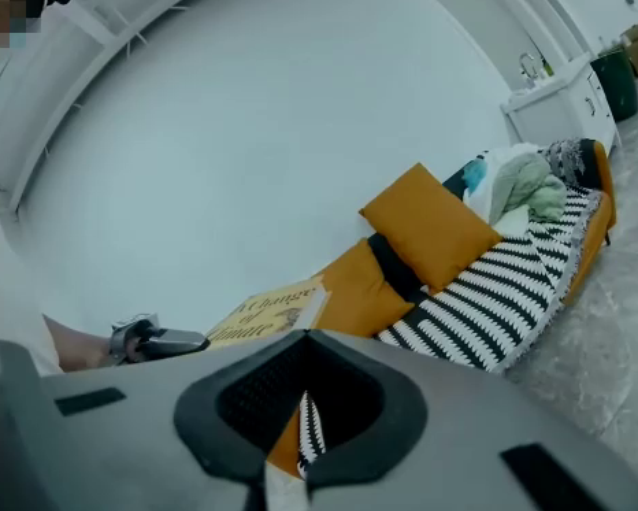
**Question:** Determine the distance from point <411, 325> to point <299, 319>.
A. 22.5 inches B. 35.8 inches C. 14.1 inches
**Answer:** A.

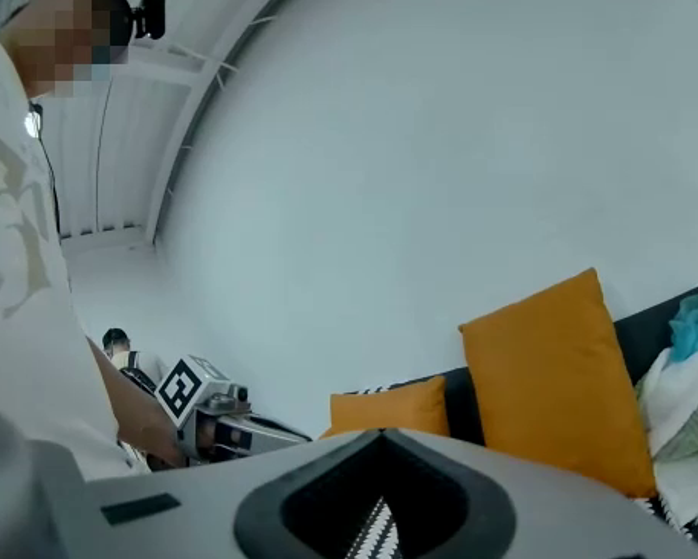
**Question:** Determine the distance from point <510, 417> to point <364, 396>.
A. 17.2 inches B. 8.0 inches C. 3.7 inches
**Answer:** A.

